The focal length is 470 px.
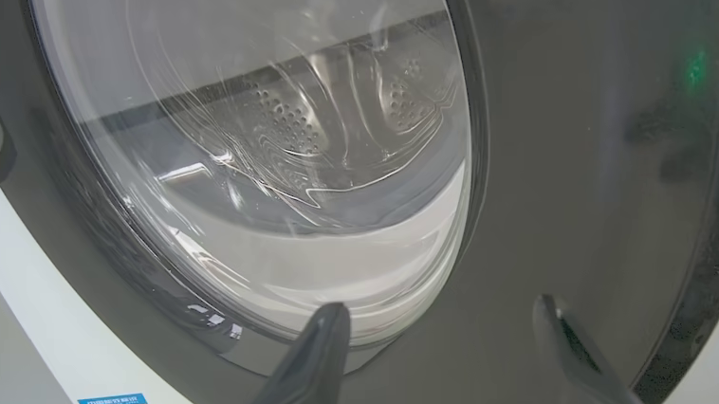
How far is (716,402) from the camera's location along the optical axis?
55.1cm

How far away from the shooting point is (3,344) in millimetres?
845

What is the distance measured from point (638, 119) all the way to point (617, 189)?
22 millimetres

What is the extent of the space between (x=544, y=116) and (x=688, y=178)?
46 mm

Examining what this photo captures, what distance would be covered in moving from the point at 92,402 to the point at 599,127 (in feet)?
1.900

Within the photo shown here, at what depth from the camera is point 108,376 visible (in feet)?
1.692

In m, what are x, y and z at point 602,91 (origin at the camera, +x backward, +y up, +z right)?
(-0.126, 0.032, 0.069)

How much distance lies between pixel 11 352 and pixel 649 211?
3.174ft

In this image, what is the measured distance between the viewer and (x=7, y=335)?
0.866 m

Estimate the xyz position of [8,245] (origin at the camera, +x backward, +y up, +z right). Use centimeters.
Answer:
(-43.8, -3.7, -28.6)

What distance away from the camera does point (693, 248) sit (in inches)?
4.70

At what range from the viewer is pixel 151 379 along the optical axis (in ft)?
1.702

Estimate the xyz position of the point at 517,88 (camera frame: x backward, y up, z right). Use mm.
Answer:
(-142, 35, 49)

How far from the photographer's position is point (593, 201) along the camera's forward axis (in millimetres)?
137

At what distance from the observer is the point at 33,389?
0.744 metres

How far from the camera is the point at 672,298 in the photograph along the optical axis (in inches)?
4.98
